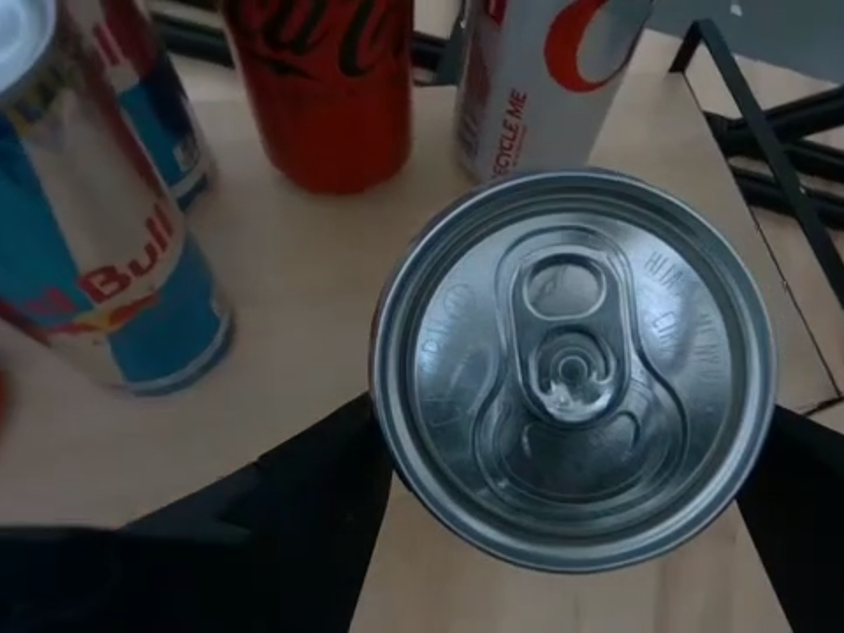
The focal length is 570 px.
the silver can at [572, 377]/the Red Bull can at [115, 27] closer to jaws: the silver can
